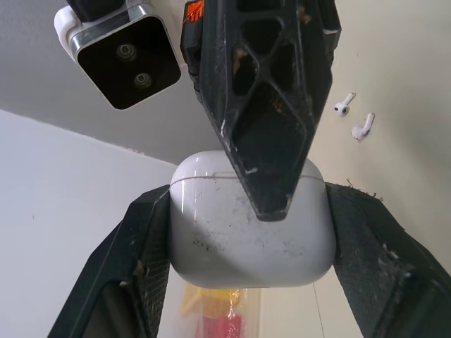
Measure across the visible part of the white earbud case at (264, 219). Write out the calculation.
True size ≈ 5.0 cm
Endpoints: (170, 219), (330, 219)
Apparent size = 330 − 170 = 160 px
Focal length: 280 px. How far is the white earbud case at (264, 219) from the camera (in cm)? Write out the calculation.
Depth = focal length × true size / apparent size = 280 × 5.0 / 160 = 8.8 cm
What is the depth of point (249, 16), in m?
0.061
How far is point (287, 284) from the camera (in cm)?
8.4
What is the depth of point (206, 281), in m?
0.083
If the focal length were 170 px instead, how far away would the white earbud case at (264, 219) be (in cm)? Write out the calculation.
Depth = focal length × true size / apparent size = 170 × 5.0 / 160 = 5.3 cm
